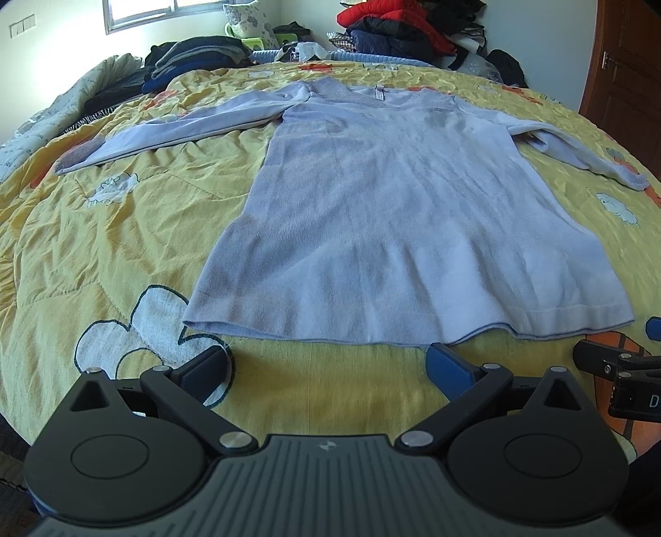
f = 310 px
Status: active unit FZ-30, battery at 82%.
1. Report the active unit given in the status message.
The active unit is FZ-30.
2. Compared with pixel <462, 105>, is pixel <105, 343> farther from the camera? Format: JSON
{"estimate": false}
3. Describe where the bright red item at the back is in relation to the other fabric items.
The bright red item is on top of a pile of dark clothes.
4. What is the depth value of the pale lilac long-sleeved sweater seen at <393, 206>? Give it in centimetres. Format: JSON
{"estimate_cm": 22.7}
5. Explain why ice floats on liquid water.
Ice floats because it is less dense than liquid water.
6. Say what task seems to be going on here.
Folding a long-sleeved garment
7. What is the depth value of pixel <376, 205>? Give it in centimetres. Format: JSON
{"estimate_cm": 22.8}
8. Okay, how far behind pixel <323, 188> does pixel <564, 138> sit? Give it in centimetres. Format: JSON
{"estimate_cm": 6.1}
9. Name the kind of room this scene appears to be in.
A bedroom
